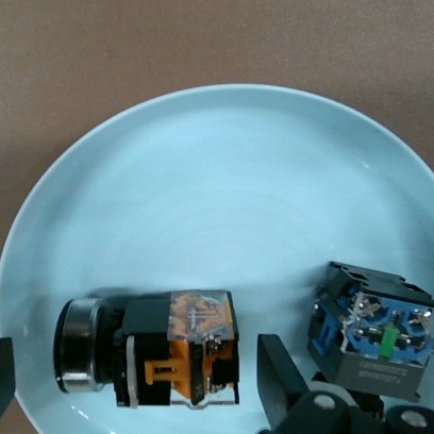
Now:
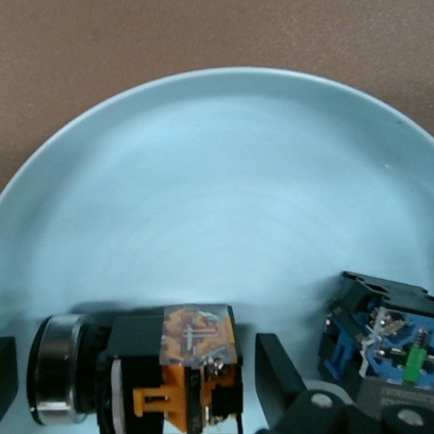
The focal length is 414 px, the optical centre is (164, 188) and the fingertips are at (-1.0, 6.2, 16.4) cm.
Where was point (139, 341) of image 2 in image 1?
[149, 322]
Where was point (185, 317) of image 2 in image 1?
[189, 301]
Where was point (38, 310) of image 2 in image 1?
[60, 294]
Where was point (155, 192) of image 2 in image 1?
[163, 191]
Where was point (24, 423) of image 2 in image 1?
[51, 391]
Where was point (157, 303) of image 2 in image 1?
[165, 288]
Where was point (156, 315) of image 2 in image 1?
[164, 299]
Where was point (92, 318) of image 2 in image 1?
[107, 302]
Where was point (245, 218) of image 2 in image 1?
[242, 214]
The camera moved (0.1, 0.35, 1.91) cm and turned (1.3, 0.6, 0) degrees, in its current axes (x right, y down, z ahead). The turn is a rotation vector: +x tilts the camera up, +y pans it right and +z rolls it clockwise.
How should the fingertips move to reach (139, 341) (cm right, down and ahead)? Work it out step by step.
In image 1: (149, 322)
Lens distortion: small
Without the rotation = (149, 322) rotated by (-1.3, -0.6, 0) degrees = (145, 333)
Disparity in y = 333 − 341 = -8 px, too small to triangulate
Estimated depth ≈ 13.0 cm
Right of the camera = (x − centre x) × depth / focal length = (139 − 164) × 13.0 / 414 = -0.8 cm
Down from the camera = (y − centre y) × depth / focal length = (341 − 188) × 13.0 / 414 = 4.8 cm
Offset = (right, down, depth) − fingertips = (-0.8, 4.8, 13.0) − (-1.0, 6.2, 16.4) = (0.2, -1.4, -3.4) cm
Between the fingers? maybe
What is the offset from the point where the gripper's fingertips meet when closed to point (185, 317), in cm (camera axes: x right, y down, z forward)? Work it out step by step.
In image 1: (189, 301)
Lens distortion: small
Without the rotation = (189, 301) rotated by (-1.3, -0.6, 0) degrees = (185, 311)
Disparity in y = 311 − 317 = -6 px, too small to triangulate
Estimated depth ≈ 14.5 cm
Right of the camera = (x − centre x) × depth / focal length = (185 − 164) × 14.5 / 414 = 0.7 cm
Down from the camera = (y − centre y) × depth / focal length = (317 − 188) × 14.5 / 414 = 4.5 cm
Offset = (right, down, depth) − fingertips = (0.7, 4.5, 14.5) − (-1.0, 6.2, 16.4) = (1.7, -1.7, -1.9) cm
Between the fingers? no
